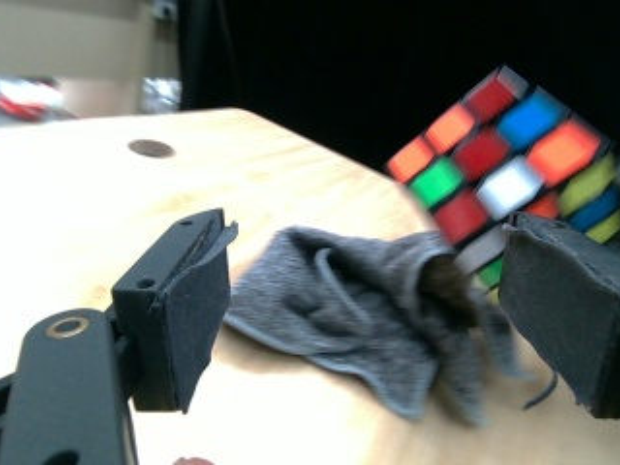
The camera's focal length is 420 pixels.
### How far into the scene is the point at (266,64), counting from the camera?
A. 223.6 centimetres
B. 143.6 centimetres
B. 143.6 centimetres

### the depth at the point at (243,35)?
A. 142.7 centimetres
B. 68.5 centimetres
A. 142.7 centimetres

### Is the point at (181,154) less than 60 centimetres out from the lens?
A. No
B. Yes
B. Yes

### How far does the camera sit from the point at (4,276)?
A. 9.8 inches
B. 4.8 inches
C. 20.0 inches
A. 9.8 inches

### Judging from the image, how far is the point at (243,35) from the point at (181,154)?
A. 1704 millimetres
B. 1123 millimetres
B. 1123 millimetres

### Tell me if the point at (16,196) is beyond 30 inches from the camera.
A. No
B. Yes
A. No

